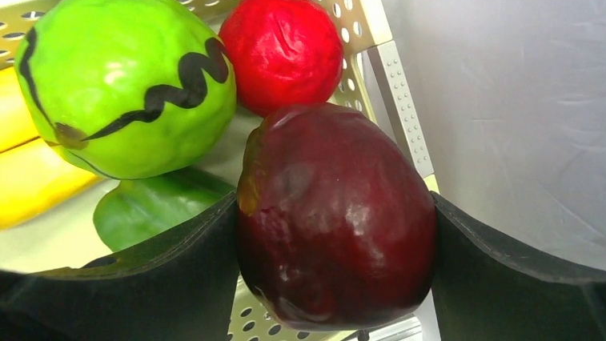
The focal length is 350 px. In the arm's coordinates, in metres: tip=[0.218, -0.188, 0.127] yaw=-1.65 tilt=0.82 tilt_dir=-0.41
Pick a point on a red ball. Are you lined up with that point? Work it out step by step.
Red ball: at (281, 48)
Spot straight below the gripper: (335, 196)
Gap right in the picture ≈ -0.015 m
Gap up in the picture ≈ 0.067 m
Picture right, in the arm's axes = (cos(yaw), sin(yaw)) = (cos(-1.65), sin(-1.65)) = (-0.079, -0.997)
Picture up, in the arm's axes = (-sin(yaw), cos(yaw)) = (0.997, -0.079)
Move = gap right × picture right + gap up × picture up = -0.015 × (-0.079, -0.997) + 0.067 × (0.997, -0.079) = (0.068, 0.010) m
New position = tip + move = (0.218, -0.188) + (0.068, 0.010) = (0.286, -0.178) m
Length of the move = √(0.068² + 0.010²) = 0.069 m
Lined up (within 0.02 m)? 0.069 ≥ 0.02, so no
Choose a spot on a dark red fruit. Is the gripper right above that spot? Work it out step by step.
Dark red fruit: at (336, 189)
Spot straight below the gripper: (335, 196)
Gap right in the picture ≈ -0.016 m
Gap up in the picture ≈ 0.013 m
Picture right, in the arm's axes = (cos(yaw), sin(yaw)) = (cos(-1.65), sin(-1.65)) = (-0.079, -0.997)
Picture up, in the arm's axes = (-sin(yaw), cos(yaw)) = (0.997, -0.079)
Move = gap right × picture right + gap up × picture up = -0.016 × (-0.079, -0.997) + 0.013 × (0.997, -0.079) = (0.014, 0.015) m
New position = tip + move = (0.218, -0.188) + (0.014, 0.015) = (0.232, -0.173) m
Length of the move = √(0.014² + 0.015²) = 0.021 m
Lined up (within 0.02 m)? 0.021 ≥ 0.02, so no
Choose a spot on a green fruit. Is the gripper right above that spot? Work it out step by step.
Green fruit: at (121, 86)
Spot straight below the gripper: (335, 196)
Gap right in the picture ≈ -0.079 m
Gap up in the picture ≈ 0.045 m
Picture right, in the arm's axes = (cos(yaw), sin(yaw)) = (cos(-1.65), sin(-1.65)) = (-0.079, -0.997)
Picture up, in the arm's axes = (-sin(yaw), cos(yaw)) = (0.997, -0.079)
Move = gap right × picture right + gap up × picture up = -0.079 × (-0.079, -0.997) + 0.045 × (0.997, -0.079) = (0.051, 0.075) m
New position = tip + move = (0.218, -0.188) + (0.051, 0.075) = (0.269, -0.113) m
Length of the move = √(0.051² + 0.075²) = 0.091 m
Lined up (within 0.02 m)? 0.091 ≥ 0.02, so no
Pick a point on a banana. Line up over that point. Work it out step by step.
Banana: at (25, 177)
Spot straight below the gripper: (335, 196)
Gap right in the picture ≈ -0.138 m
Gap up in the picture ≈ 0.005 m
Picture right, in the arm's axes = (cos(yaw), sin(yaw)) = (cos(-1.65), sin(-1.65)) = (-0.079, -0.997)
Picture up, in the arm's axes = (-sin(yaw), cos(yaw)) = (0.997, -0.079)
Move = gap right × picture right + gap up × picture up = -0.138 × (-0.079, -0.997) + 0.005 × (0.997, -0.079) = (0.016, 0.137) m
New position = tip + move = (0.218, -0.188) + (0.016, 0.137) = (0.234, -0.051) m
Length of the move = √(0.016² + 0.137²) = 0.138 m
Lined up already (within 0.02 m)? 0.138 ≥ 0.02, so no
